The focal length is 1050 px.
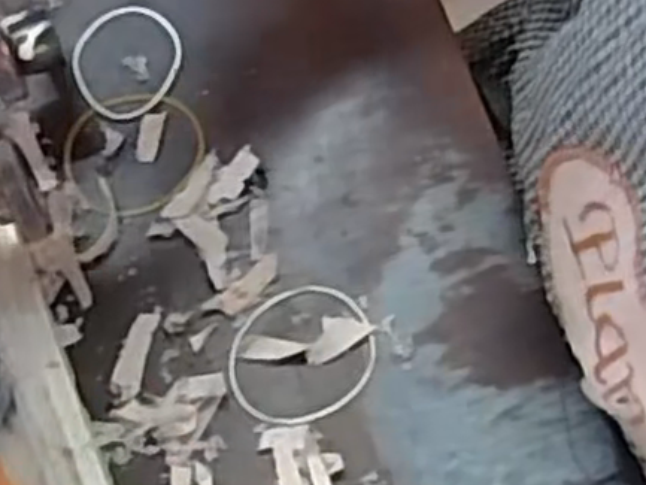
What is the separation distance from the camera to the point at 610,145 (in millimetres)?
284

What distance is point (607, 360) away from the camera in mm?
307

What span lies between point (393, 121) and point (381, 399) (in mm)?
111

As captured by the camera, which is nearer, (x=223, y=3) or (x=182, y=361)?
(x=182, y=361)

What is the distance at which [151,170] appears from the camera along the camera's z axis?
41.5 cm

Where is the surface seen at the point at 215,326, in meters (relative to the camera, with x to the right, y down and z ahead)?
(-0.040, 0.031, 0.394)

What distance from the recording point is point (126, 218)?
40.7 centimetres

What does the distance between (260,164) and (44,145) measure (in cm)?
8.7

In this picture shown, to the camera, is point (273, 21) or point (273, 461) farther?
point (273, 21)

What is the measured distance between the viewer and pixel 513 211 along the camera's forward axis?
16.19 inches

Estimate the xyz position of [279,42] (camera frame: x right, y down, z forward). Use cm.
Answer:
(-1.8, -8.4, 43.6)

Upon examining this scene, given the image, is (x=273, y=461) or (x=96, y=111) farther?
(x=96, y=111)

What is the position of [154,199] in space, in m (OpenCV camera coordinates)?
(-0.066, -0.017, 0.410)

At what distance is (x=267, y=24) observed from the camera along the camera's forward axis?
43.9cm

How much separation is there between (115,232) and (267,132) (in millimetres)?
72

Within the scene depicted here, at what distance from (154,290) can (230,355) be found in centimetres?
3.9

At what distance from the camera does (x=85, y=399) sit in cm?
38.6

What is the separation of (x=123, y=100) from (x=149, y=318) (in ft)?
0.30

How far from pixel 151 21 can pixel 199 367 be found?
0.483 feet

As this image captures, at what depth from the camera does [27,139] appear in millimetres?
416

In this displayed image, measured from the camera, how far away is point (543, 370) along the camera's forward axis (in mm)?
392
